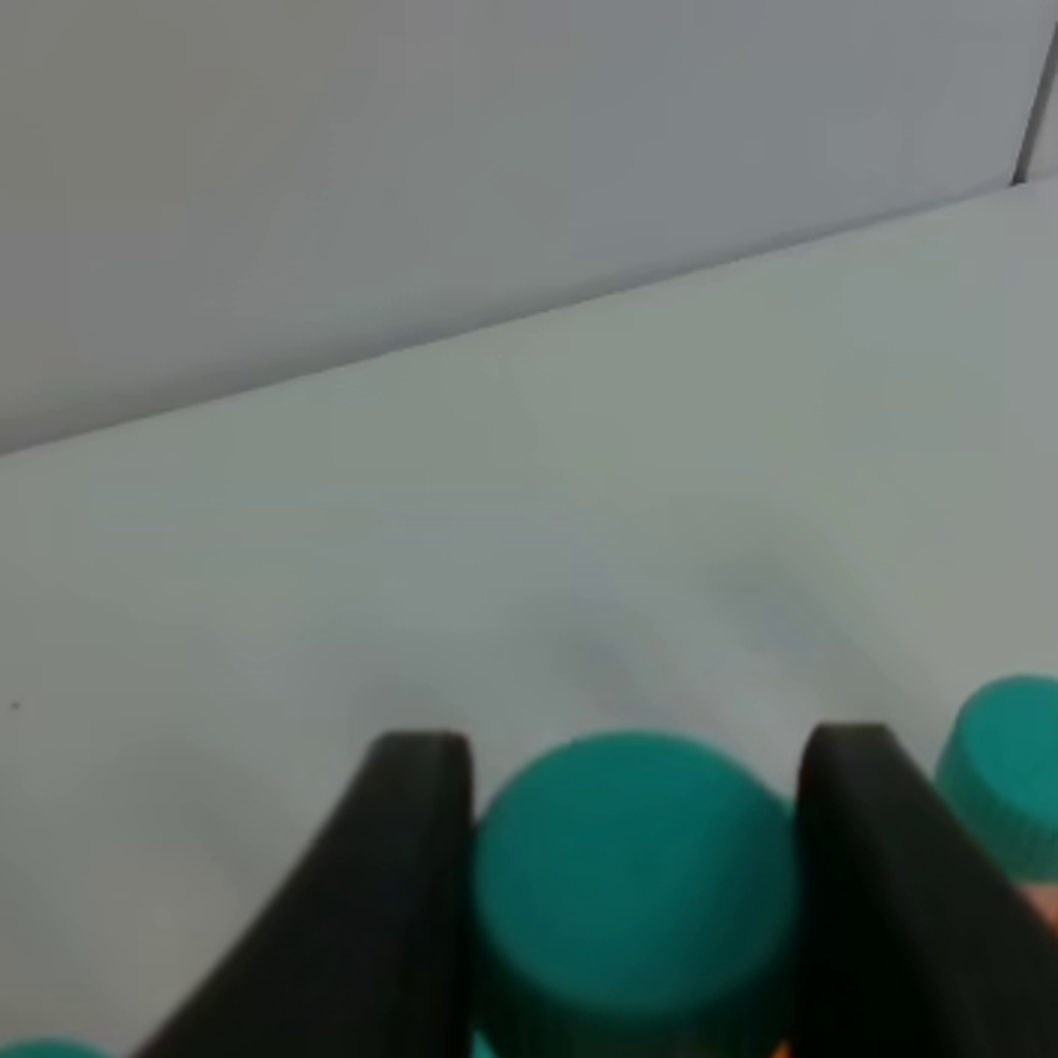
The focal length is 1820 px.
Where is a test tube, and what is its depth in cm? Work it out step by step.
Location: (635, 924)
Edges: (476, 928), (795, 928)
Span in the image = 795 - 476 = 319 px
True span ≈ 1.8 cm
Depth = focal length · true span / span in the image = 1820 · 1.8 / 319 = 10.3 cm
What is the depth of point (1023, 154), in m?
0.48
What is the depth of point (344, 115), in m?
0.37
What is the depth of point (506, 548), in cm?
37.8
